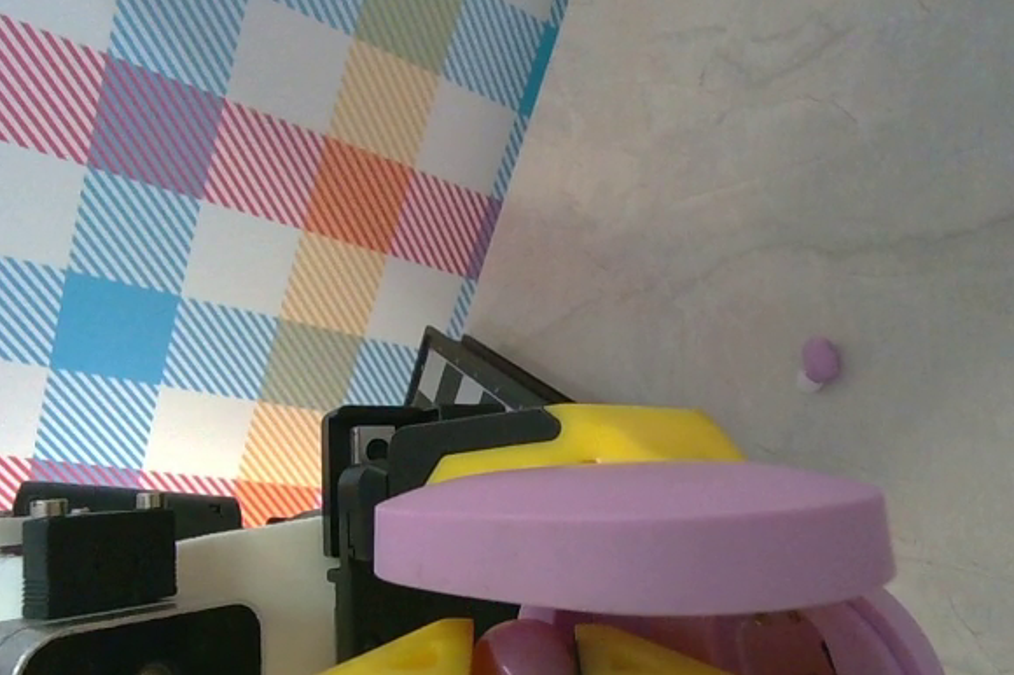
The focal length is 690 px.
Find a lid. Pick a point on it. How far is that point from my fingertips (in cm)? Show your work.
Where the fingertips would meet: pixel (527, 660), depth ≈ 9.3 cm
Lid: pixel (651, 539), depth ≈ 5.5 cm
Ahead = object depth - fingertip depth = 5.5 - 9.3 = -3.8 cm
Right of the fingertips ≈ 0.9 cm
Down from the fingertips ≈ -2.4 cm
Straight-line distance = sqrt(ahead^2 + right^2 + down^2) = sqrt((-3.8)^2 + 0.9^2 + (-2.4)^2) = 4.6 cm
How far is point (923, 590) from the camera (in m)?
0.283
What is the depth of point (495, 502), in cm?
7.0
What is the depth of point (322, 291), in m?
0.667
